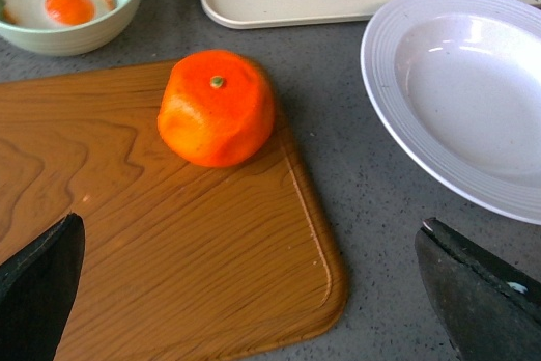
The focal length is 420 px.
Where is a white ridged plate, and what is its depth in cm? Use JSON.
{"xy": [470, 94], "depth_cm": 32.9}
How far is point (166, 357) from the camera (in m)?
0.217
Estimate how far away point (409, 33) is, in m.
0.334
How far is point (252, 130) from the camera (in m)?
0.239
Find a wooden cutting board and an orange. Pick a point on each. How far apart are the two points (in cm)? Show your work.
Wooden cutting board: pixel (35, 219), depth ≈ 24.7 cm
Orange: pixel (218, 109), depth ≈ 23.2 cm
Offset across the image ≈ 12.6 cm
Depth offset = 24.7 − 23.2 = 1.5 cm
Straight-line distance = √(offset across the image² + depth offset²) = √(12.6² + 1.5²) = 12.7 cm
